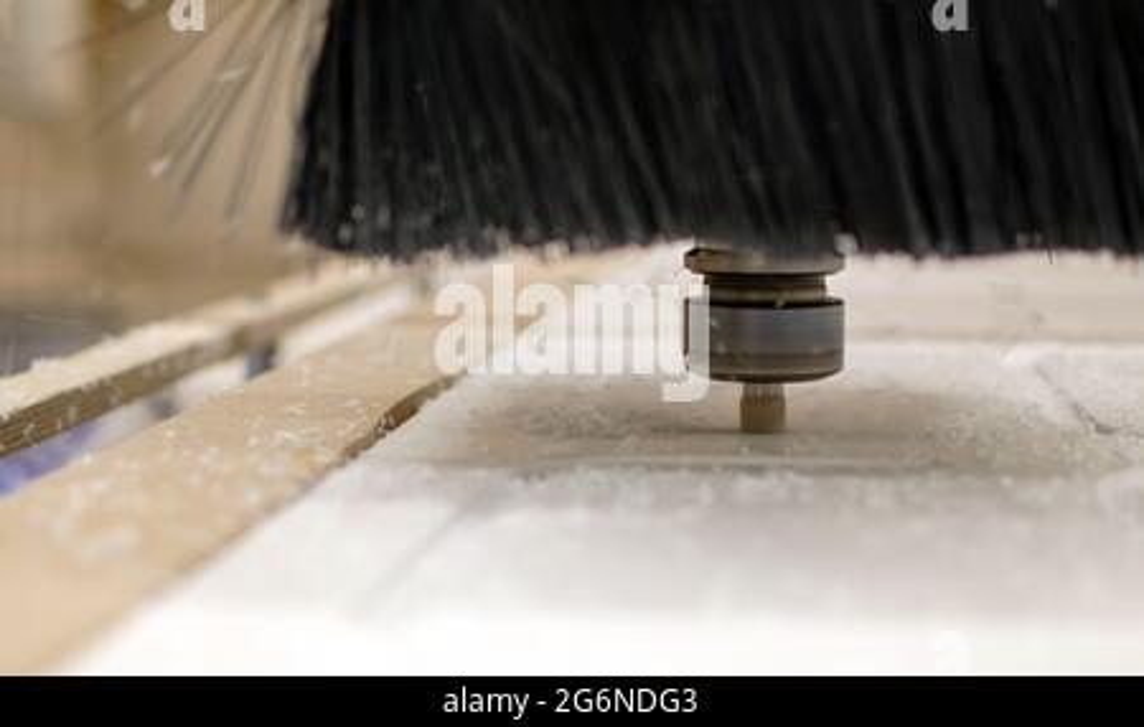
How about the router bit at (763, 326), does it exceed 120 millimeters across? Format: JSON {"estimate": false}
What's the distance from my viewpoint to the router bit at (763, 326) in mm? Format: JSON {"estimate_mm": 679}
